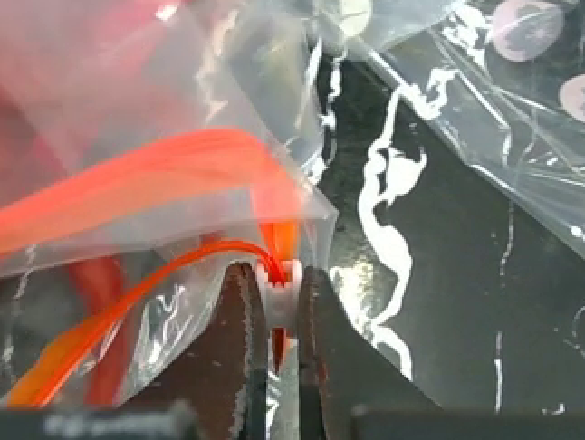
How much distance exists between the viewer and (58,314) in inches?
8.81

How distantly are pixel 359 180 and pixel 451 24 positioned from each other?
69 millimetres

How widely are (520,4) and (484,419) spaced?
25.1 centimetres

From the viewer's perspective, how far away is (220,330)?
0.353ft

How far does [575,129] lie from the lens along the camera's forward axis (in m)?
0.268

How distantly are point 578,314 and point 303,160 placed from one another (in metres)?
0.136

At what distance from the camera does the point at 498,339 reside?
27.9cm

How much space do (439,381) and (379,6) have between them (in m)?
0.141

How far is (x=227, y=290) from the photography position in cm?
12.9

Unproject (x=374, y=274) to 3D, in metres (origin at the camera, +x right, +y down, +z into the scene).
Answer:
(0.030, 0.020, 0.260)

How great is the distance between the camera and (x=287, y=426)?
25.0 cm

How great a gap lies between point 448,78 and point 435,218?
53 mm

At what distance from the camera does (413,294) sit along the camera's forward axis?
0.872 feet

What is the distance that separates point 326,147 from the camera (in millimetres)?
252

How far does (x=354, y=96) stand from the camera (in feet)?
0.835

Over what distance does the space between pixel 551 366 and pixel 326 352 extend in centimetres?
21.8

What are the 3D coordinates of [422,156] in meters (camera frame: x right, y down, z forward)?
(0.049, -0.024, 0.265)

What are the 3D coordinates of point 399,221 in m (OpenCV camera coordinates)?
(0.039, 0.000, 0.263)
